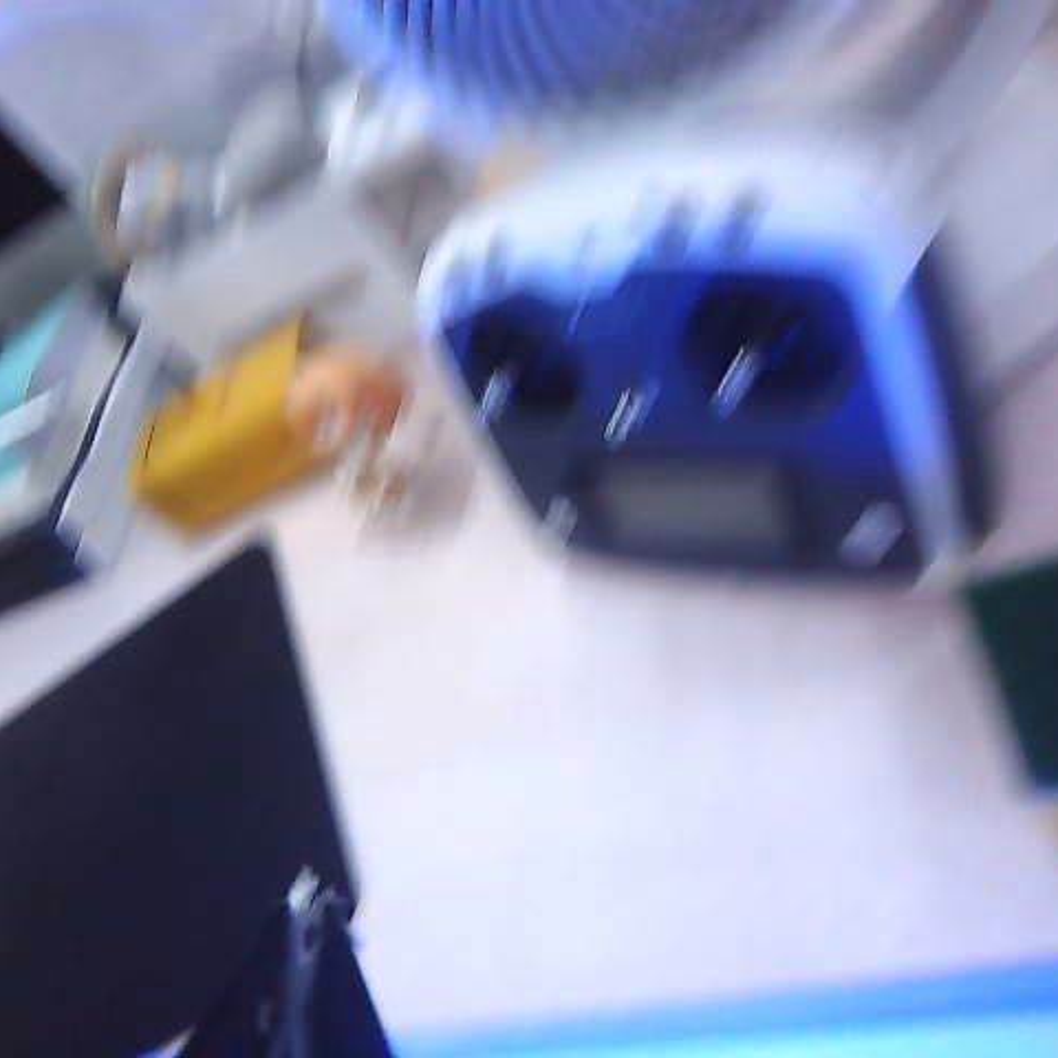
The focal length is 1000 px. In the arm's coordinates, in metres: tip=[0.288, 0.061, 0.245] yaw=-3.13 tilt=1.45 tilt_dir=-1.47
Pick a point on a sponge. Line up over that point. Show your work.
Sponge: at (1034, 664)
Spot straight below the gripper: below the image
Error right in the image ≈ 0.081 m
Error up in the image ≈ 0.136 m
Image right, in the arm's axes = (cos(yaw), sin(yaw)) = (cos(-3.13), sin(-3.13)) = (-1.000, -0.012)
Image up, in the arm's axes = (-sin(yaw), cos(yaw)) = (0.012, -1.000)
Move = error right × image right + error up × image up = 0.081 × (-1.000, -0.012) + 0.136 × (0.012, -1.000) = (-0.079, -0.137) m
New position = tip + move = (0.288, 0.061) + (-0.079, -0.137) = (0.209, -0.076) m
Distance to move = √((-0.079)² + (-0.137)²) = 0.158 m
Lined up before moving (within 0.02 m)? 0.158 ≥ 0.02, so no
